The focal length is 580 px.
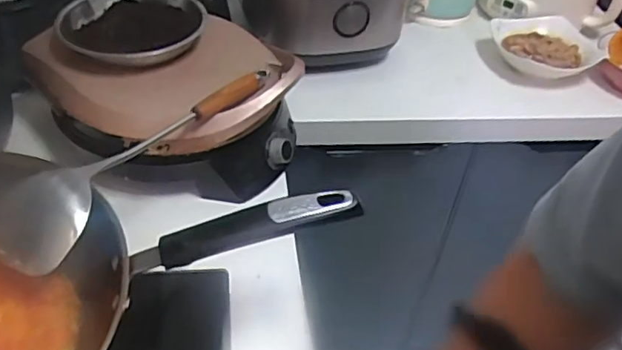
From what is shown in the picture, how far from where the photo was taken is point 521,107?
0.994 metres

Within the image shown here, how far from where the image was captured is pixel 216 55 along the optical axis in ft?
2.401

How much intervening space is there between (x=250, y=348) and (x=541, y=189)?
25.00 inches

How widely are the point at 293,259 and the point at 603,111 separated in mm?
612

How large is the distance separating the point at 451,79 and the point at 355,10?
253 mm

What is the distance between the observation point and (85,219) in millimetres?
520

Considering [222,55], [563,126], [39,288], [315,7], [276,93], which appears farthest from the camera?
[563,126]

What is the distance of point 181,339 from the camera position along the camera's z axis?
655 mm

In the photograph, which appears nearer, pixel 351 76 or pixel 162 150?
pixel 162 150

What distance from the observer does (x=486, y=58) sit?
105.4 centimetres

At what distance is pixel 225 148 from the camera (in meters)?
0.694

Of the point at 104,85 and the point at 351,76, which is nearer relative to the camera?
the point at 104,85

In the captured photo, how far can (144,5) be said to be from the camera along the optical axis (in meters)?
0.783

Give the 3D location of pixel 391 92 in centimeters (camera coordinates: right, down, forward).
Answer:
(13.8, -14.3, 100.2)

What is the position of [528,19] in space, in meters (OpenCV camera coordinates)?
(0.394, -0.283, 1.062)

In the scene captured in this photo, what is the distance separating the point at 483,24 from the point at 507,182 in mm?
318

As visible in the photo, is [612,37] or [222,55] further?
[612,37]

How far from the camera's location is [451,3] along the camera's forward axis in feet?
3.621

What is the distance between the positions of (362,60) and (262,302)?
0.471 metres

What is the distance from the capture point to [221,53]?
73.7cm

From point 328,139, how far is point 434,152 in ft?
0.608

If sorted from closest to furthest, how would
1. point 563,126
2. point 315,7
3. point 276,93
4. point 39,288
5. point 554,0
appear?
1. point 39,288
2. point 276,93
3. point 315,7
4. point 563,126
5. point 554,0

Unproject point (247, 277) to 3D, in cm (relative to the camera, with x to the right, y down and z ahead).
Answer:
(-7.2, 11.6, 65.4)
